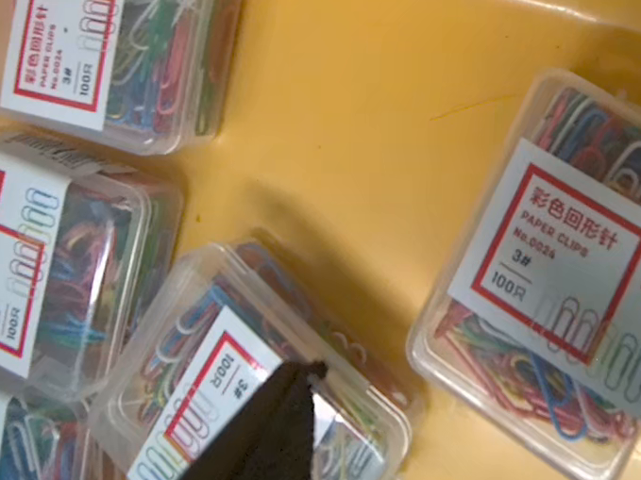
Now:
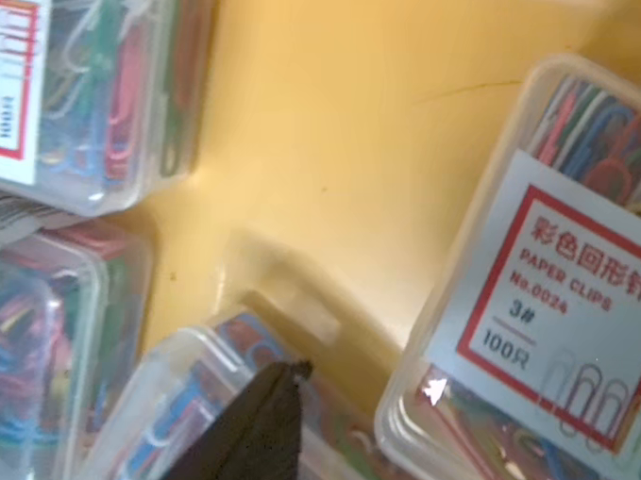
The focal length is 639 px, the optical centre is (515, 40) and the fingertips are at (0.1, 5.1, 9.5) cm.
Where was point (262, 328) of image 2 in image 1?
[266, 254]
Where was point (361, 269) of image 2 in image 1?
[344, 208]
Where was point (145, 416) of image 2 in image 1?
[176, 310]
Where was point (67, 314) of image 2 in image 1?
[117, 239]
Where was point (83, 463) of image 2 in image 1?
[121, 359]
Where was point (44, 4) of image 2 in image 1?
out of view
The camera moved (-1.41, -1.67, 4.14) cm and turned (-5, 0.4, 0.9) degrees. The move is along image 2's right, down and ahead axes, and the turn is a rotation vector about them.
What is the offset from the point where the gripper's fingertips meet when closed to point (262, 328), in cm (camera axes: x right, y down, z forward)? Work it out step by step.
Match in image 1: (266, 254)
Lens distortion: small
Corrected for the turn = (266, 254) rotated by (5, -0.4, -0.9) degrees = (270, 198)
Disparity in y = 198 - 328 = -130 px
Pixels from centre = 198 - 40 = 158 px
Depth = (focal length × move down - pixels from centre × move ahead) / disparity = (639 × (-1.67) - 158 × 4.14) / (-130) = (-1067.13 - 654.12) / (-130) = -1721.25 / (-130) = 13.2 cm
Right of the camera ≈ -5.2 cm
Down from the camera ≈ 5.6 cm
From the fingertips = (right, down, depth) - fingertips = (-5.2, 5.6, 13.2) - (0.1, 5.1, 9.5) = (-5.3, 0.5, 3.7) cm
Would closing now pinch that exact spot? no
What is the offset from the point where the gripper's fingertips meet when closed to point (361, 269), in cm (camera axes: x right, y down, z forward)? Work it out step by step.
Match in image 1: (344, 208)
Lens distortion: small
Corrected for the turn = (344, 208) rotated by (5, -0.4, -0.9) degrees = (345, 152)
Disparity in y = 152 - 269 = -117 px
Pixels from centre = 152 - 40 = 112 px
Depth = (focal length × move down - pixels from centre × move ahead) / disparity = (639 × (-1.67) - 112 × 4.14) / (-117) = (-1067.13 - 463.68) / (-117) = -1530.81 / (-117) = 13.1 cm
Right of the camera ≈ -3.2 cm
Down from the camera ≈ 4.4 cm
From the fingertips = (right, down, depth) - fingertips = (-3.2, 4.4, 13.1) - (0.1, 5.1, 9.5) = (-3.3, -0.7, 3.6) cm
Would closing now pinch that exact spot? no
